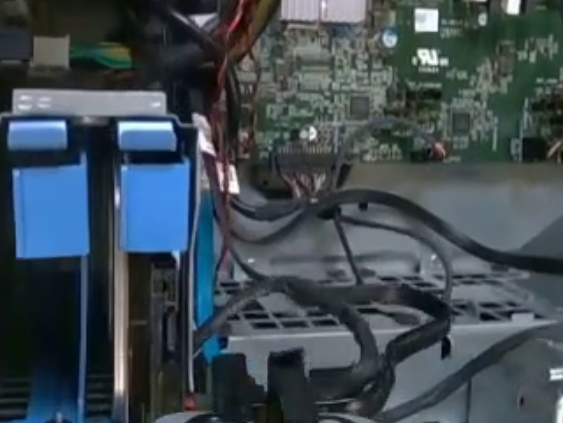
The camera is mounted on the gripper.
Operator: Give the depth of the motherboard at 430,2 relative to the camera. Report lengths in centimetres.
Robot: The camera is 37.1 centimetres from the motherboard at 430,2.
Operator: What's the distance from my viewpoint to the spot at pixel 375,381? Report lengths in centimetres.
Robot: 29.0 centimetres, roughly.
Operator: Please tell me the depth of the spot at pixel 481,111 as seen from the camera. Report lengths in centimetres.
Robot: The depth is 39.1 centimetres.
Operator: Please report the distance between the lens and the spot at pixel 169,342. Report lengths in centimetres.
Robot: Maybe 21.9 centimetres.
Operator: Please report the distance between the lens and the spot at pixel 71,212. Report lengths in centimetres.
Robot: It's 19.9 centimetres away.
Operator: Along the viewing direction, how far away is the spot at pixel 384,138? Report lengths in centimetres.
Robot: Estimated at 37.5 centimetres.
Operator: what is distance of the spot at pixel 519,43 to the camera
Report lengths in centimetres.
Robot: 39.2 centimetres or so.
